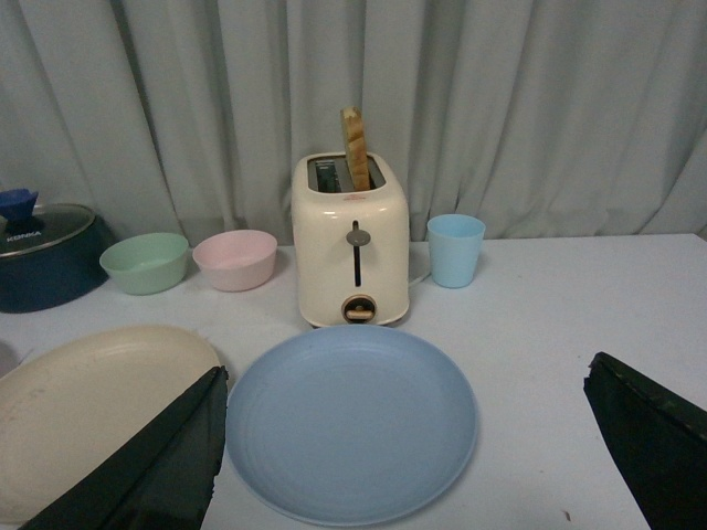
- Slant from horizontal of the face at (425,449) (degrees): 1
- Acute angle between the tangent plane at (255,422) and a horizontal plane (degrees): 21
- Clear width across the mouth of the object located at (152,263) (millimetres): 113
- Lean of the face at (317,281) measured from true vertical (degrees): 1
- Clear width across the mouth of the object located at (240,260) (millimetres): 107
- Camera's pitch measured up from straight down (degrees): 61
